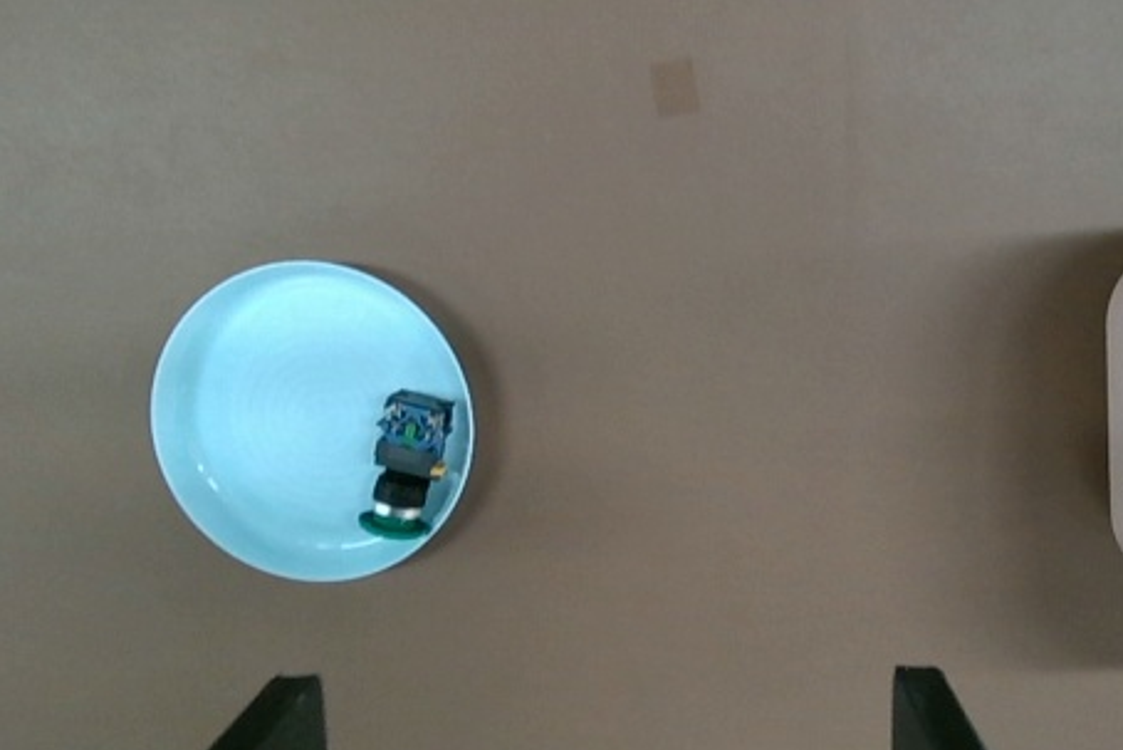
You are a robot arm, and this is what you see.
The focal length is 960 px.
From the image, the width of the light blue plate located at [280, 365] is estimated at 0.186m.
